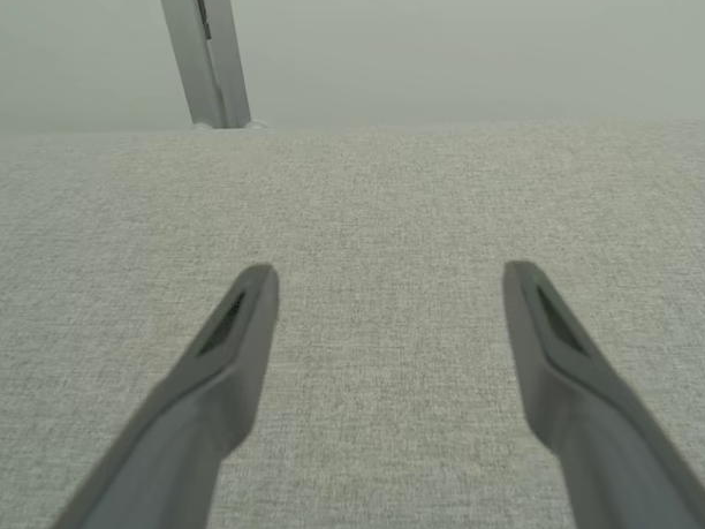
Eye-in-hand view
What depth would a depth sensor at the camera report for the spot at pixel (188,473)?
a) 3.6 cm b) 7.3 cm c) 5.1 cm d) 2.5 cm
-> b)
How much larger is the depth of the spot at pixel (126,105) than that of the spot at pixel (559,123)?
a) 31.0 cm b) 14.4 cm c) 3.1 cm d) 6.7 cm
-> a)
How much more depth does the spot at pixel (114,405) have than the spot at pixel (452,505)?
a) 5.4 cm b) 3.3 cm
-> b)
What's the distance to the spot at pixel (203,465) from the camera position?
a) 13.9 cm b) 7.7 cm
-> b)
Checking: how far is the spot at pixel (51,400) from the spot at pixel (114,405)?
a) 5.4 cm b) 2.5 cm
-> b)
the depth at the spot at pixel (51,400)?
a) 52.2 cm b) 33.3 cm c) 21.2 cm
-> c)
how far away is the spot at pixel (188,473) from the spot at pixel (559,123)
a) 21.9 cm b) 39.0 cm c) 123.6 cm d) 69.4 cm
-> b)
